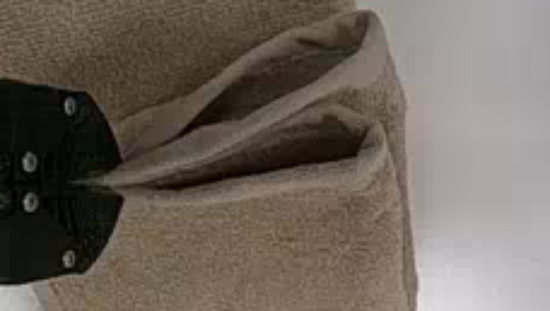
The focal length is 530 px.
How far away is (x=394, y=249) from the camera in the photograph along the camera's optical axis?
25.8cm

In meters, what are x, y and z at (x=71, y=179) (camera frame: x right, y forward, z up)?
(-0.066, 0.172, -0.008)

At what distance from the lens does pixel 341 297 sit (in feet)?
0.870

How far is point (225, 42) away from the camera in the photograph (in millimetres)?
235

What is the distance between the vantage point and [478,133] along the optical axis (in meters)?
0.285

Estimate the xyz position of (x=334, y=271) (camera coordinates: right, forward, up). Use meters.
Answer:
(0.029, 0.257, -0.058)

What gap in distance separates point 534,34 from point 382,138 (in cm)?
11.3

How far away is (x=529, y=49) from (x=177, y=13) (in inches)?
7.18

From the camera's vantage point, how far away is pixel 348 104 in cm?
22.3

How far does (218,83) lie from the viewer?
8.80 inches

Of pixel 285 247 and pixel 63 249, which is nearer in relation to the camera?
pixel 63 249

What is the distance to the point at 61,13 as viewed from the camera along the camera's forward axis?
21.3 centimetres

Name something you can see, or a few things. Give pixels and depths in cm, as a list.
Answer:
- towel (225, 290): 25.0 cm

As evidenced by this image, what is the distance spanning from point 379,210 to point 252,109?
0.254 feet

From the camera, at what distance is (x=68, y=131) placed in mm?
170

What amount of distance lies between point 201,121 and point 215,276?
2.91 inches

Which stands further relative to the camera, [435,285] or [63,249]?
[435,285]

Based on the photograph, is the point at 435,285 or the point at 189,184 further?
the point at 435,285
